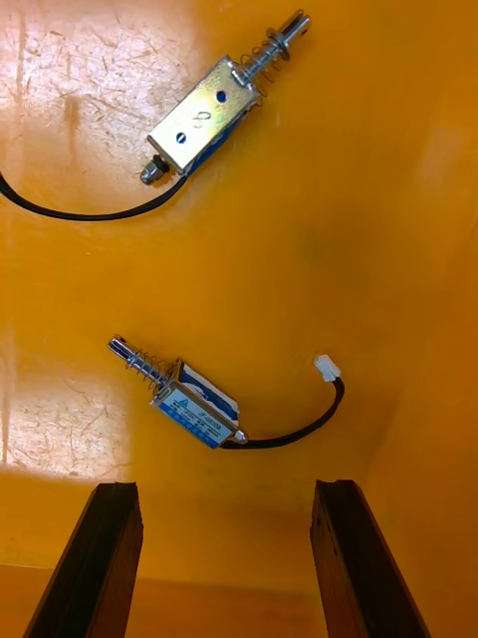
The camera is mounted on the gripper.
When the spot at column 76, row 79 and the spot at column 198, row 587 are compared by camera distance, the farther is the spot at column 198, row 587.
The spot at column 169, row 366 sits 0.145 m from the camera.
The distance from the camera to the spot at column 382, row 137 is 0.122 m.
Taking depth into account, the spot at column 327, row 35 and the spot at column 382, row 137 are 0.034 m apart.
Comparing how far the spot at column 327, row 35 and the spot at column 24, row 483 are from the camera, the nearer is the spot at column 327, row 35.
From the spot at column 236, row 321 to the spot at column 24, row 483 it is 0.113 m.
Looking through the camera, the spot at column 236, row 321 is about 0.141 m away.
